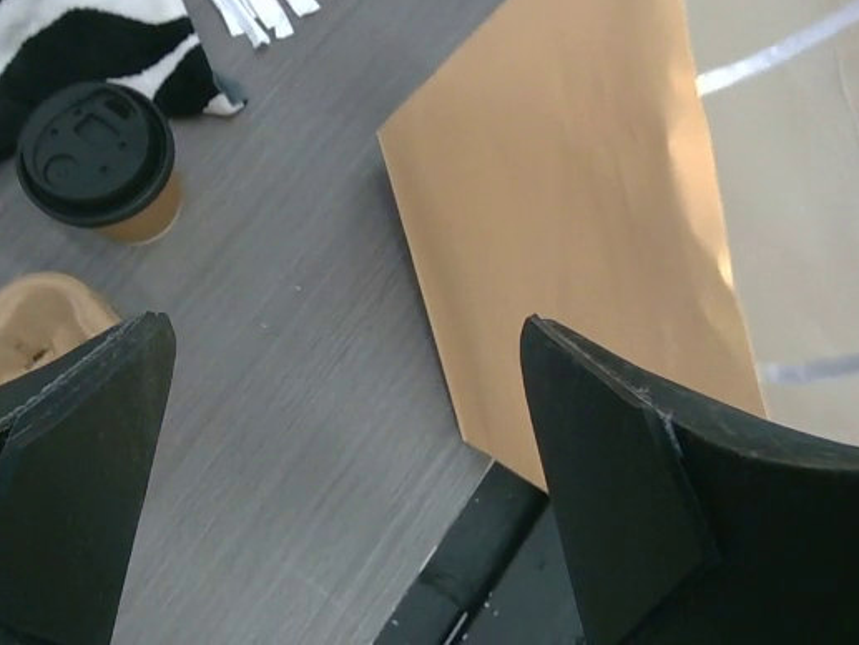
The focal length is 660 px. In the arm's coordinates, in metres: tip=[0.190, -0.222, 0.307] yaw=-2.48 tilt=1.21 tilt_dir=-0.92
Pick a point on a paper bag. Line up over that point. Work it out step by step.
Paper bag: pixel (552, 170)
Where the gripper would land: (339, 423)
Gap right in the image ≈ 0.082 m
Gap up in the image ≈ 0.082 m
Image right, in the arm's axes = (cos(yaw), sin(yaw)) = (cos(-2.48), sin(-2.48)) = (-0.789, -0.614)
Image up, in the arm's axes = (-sin(yaw), cos(yaw)) = (0.614, -0.789)
Move = gap right × image right + gap up × image up = 0.082 × (-0.789, -0.614) + 0.082 × (0.614, -0.789) = (-0.014, -0.115) m
Goal = tip + move = (0.190, -0.222) + (-0.014, -0.115) = (0.176, -0.337) m
Length of the move = √((-0.014)² + (-0.115)²) = 0.116 m
Lined up to begin with (within 0.02 m)? 0.116 ≥ 0.02, so no
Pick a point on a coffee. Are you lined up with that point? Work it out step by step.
Coffee: pixel (95, 163)
Where the gripper would land: (339, 423)
Gap right in the image ≈ -0.137 m
Gap up in the image ≈ 0.132 m
Image right, in the arm's axes = (cos(yaw), sin(yaw)) = (cos(-2.48), sin(-2.48)) = (-0.789, -0.614)
Image up, in the arm's axes = (-sin(yaw), cos(yaw)) = (0.614, -0.789)
Move = gap right × image right + gap up × image up = -0.137 × (-0.789, -0.614) + 0.132 × (0.614, -0.789) = (0.189, -0.020) m
Goal = tip + move = (0.190, -0.222) + (0.189, -0.020) = (0.379, -0.242) m
Length of the move = √(0.189² + (-0.020)²) = 0.190 m
Lined up (within 0.02 m)? 0.190 ≥ 0.02, so no
